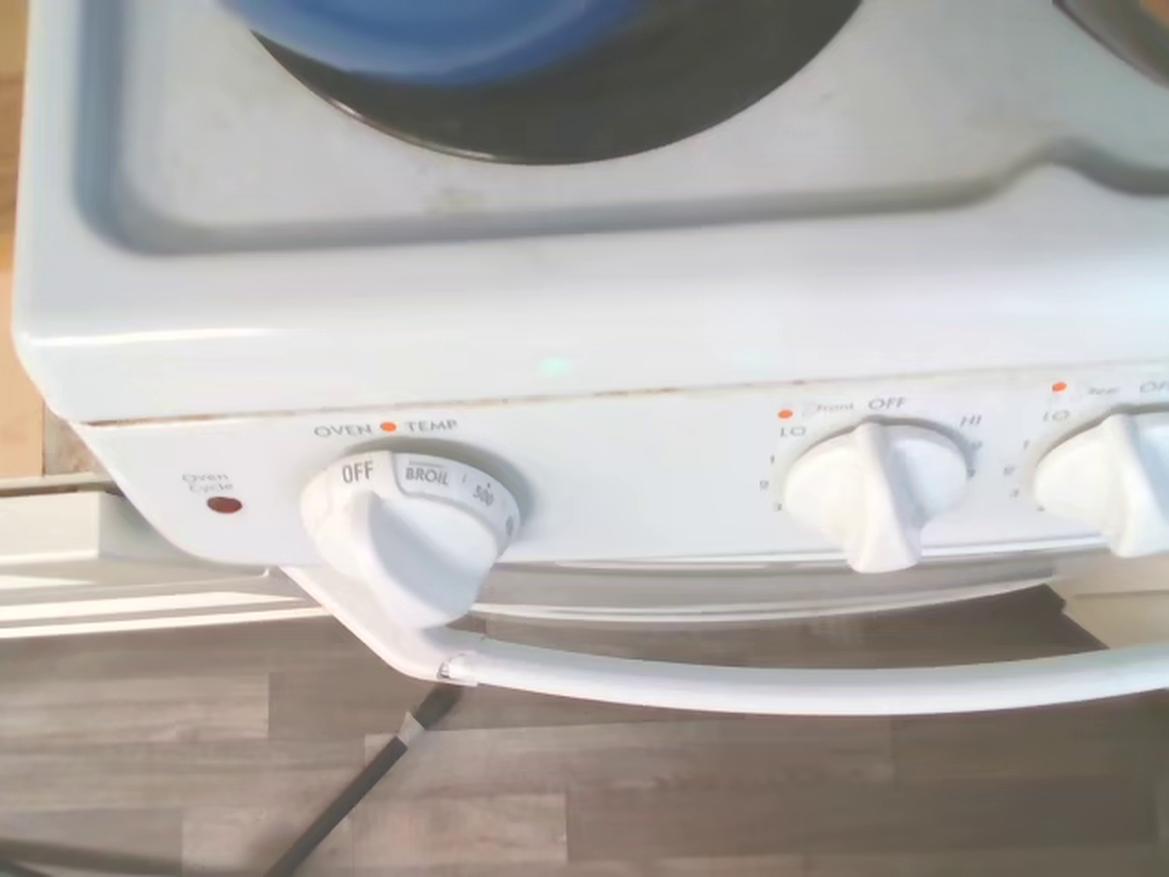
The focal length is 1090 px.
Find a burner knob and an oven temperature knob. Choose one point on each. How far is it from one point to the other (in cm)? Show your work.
Burner knob: pixel (879, 494), depth: about 28.4 cm
Oven temperature knob: pixel (406, 528), depth: about 29.7 cm
Offset in the image plane: about 12.5 cm
Depth offset = 29.7 - 28.4 = 1.3 cm
Total distance = sqrt(offset in the image plane^2 + depth offset^2) = sqrt(12.5^2 + 1.3^2) = 12.6 cm
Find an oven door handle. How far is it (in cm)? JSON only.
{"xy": [731, 676], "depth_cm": 39.1}
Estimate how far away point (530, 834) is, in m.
1.138
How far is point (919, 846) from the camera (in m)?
1.127
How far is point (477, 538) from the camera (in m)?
0.304
